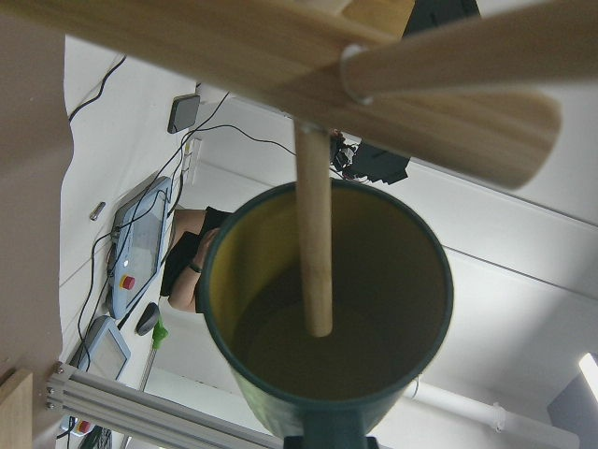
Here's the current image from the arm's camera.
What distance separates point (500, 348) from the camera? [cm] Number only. 274.9
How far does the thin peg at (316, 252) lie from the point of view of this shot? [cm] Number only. 13.4
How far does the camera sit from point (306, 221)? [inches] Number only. 5.0
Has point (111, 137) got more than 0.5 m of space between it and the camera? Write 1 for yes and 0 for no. 1
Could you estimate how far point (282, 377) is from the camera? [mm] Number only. 172
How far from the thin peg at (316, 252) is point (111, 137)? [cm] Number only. 70.8
